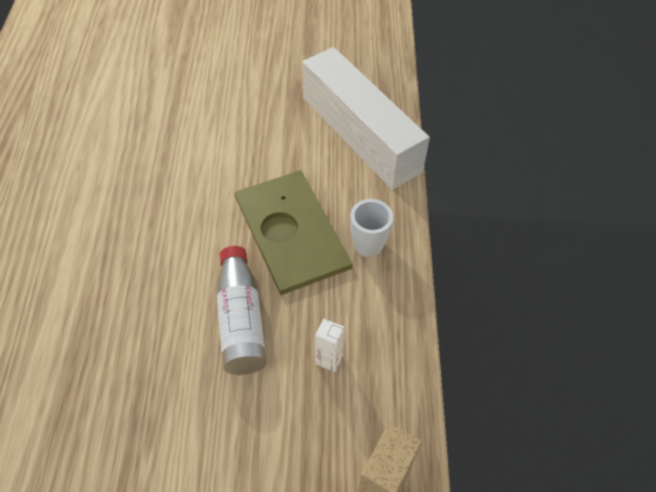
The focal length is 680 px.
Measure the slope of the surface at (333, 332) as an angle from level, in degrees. 1°
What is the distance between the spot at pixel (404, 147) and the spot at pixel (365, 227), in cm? 10 cm
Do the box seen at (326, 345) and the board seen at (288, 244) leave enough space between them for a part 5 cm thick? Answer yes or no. yes
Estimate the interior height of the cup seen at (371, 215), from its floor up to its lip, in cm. 5 cm
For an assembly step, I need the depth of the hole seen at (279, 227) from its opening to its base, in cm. 1 cm
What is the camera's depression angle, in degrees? 56°
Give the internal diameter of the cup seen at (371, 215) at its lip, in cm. 4 cm
